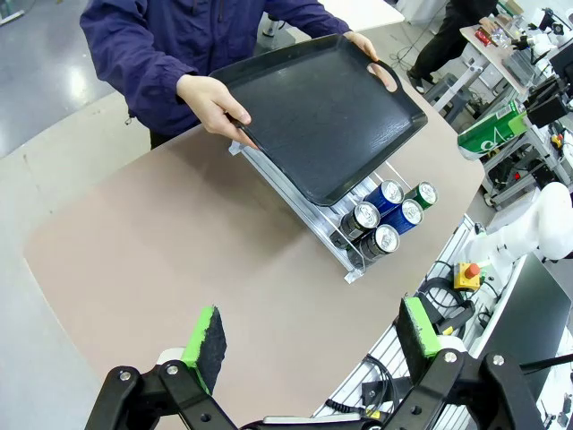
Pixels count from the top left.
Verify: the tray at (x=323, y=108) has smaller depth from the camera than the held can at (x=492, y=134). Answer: nope
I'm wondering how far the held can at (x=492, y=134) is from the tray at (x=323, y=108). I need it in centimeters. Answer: Roughly 30.3 centimeters.
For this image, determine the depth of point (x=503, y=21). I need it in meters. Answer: The camera is 2.087 meters from point (x=503, y=21).
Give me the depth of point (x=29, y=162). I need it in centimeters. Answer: The camera is 134.3 centimeters from point (x=29, y=162).
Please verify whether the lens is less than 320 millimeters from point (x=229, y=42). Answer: nope
